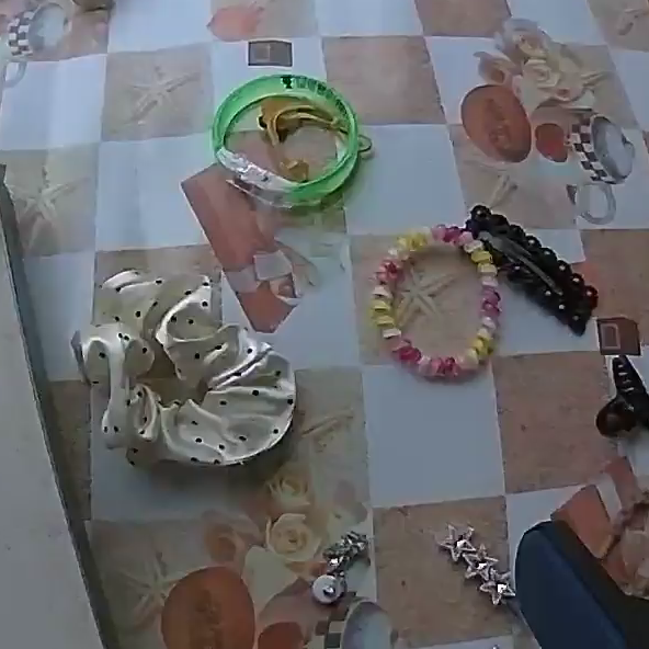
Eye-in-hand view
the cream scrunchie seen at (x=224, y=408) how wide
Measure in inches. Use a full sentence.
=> The real width of the cream scrunchie seen at (x=224, y=408) is roughly 3.7 inches.
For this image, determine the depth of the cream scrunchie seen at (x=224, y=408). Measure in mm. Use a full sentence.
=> The distance from the camera to the cream scrunchie seen at (x=224, y=408) is 295 millimeters.
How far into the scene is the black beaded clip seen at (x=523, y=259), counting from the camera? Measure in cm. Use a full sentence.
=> The black beaded clip seen at (x=523, y=259) is at a depth of 31.8 centimeters.
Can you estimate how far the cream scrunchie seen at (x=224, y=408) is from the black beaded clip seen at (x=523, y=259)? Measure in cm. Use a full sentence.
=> distance from the black beaded clip seen at (x=523, y=259) to the cream scrunchie seen at (x=224, y=408) is roughly 16.7 centimeters
